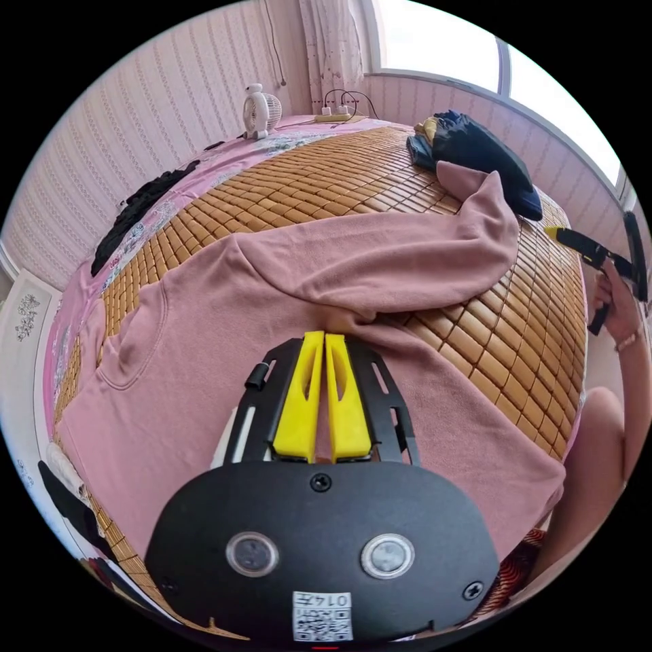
Find which of the spot at pixel (412,398) and the spot at pixel (234,188) lies farther from the camera.
The spot at pixel (234,188)
The spot at pixel (182,195) and the spot at pixel (301,298): which one is nearer to the camera?
The spot at pixel (301,298)
Check whether the distance from the camera to the spot at pixel (253,199) is below 30 inches. Yes or no?
Yes
How far away does the spot at pixel (290,168) sit from the point where this was shot? A rough figure will do. Say it as you would aloud.
Seventeen inches
Measure how far the spot at pixel (301,298) and the spot at pixel (182,195) are from each other. A rough figure will do. Say it as you would aloud.
Twenty-nine inches
So is the spot at pixel (241,288) further from the camera than 22 inches, would you say? Yes or no?
No
If I drew a straight line from the spot at pixel (412,398) to the spot at pixel (253,199), how long would it be? A rough figure will do. Say it as you would aloud.
Nineteen inches
